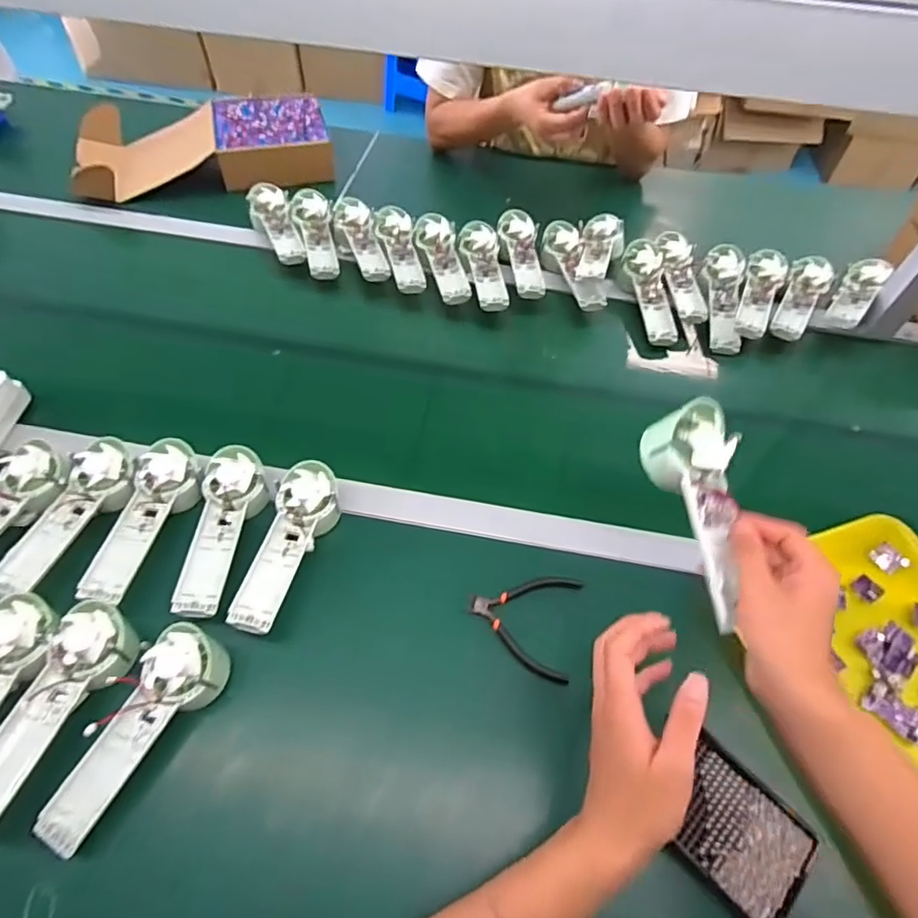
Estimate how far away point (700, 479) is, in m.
0.426
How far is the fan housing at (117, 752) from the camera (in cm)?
47.0
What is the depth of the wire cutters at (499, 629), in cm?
55.9
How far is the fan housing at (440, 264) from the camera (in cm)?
84.4
